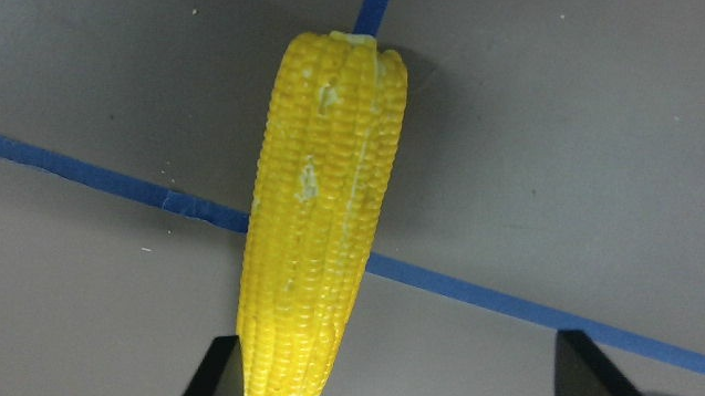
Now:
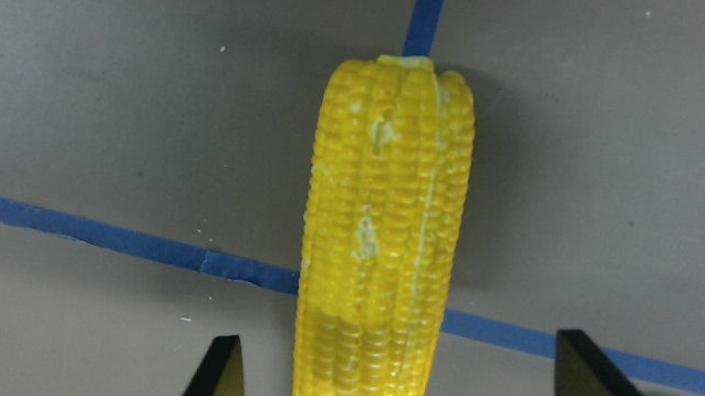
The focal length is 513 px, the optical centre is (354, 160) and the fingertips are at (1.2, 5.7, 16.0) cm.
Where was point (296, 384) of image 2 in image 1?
[241, 304]
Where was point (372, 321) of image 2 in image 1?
[308, 251]
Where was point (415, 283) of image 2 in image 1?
[346, 223]
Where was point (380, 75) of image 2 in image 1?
[329, 48]
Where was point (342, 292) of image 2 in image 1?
[285, 227]
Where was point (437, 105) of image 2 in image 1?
[375, 77]
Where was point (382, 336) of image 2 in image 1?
[316, 264]
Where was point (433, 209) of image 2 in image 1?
[365, 163]
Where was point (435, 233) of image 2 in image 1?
[366, 183]
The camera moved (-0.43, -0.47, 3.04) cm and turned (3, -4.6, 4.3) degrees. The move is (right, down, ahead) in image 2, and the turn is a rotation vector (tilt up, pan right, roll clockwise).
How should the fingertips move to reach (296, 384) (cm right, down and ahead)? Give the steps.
Match in image 1: (241, 304)
Lens distortion: small
With the camera's turn undone = (241, 304) rotated by (-3, 4.6, -4.3) degrees = (294, 338)
Parallax in y = 338 - 384 = -46 px
Pixels from centre = 338 - 160 = 178 px
Depth = (focal length * move down - pixels from centre * move ahead) / parallax = (513 * (-0.47) - 178 * 3.04) / (-46) = (-241.11 - 541.12) / (-46) = -782.23 / (-46) = 17.0 cm
Right of the camera = (x - centre x) * depth / focal length = (296 - 354) * 17.0 / 513 = -1.9 cm
Down from the camera = (y - centre y) * depth / focal length = (384 - 160) * 17.0 / 513 = 7.4 cm
Offset = (right, down, depth) - fingertips = (-1.9, 7.4, 17.0) - (1.2, 5.7, 16.0) = (-3.1, 1.7, 1.0) cm
Would the fingertips close on that exact spot? maybe
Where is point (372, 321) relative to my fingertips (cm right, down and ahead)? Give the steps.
Match in image 1: (308, 251)
Lens distortion: small
With the camera's turn undone = (308, 251) rotated by (-3, 4.6, -4.3) degrees = (357, 280)
Parallax in y = 280 - 321 = -41 px
Pixels from centre = 280 - 160 = 120 px
Depth = (focal length * move down - pixels from centre * move ahead) / parallax = (513 * (-0.47) - 120 * 3.04) / (-41) = (-241.11 - 364.8) / (-41) = -605.91 / (-41) = 14.8 cm
Right of the camera = (x - centre x) * depth / focal length = (372 - 354) * 14.8 / 513 = 0.5 cm
Down from the camera = (y - centre y) * depth / focal length = (321 - 160) * 14.8 / 513 = 4.6 cm
Offset = (right, down, depth) - fingertips = (0.5, 4.6, 14.8) - (1.2, 5.7, 16.0) = (-0.7, -1.1, -1.2) cm
Would the fingertips close on that exact spot? maybe
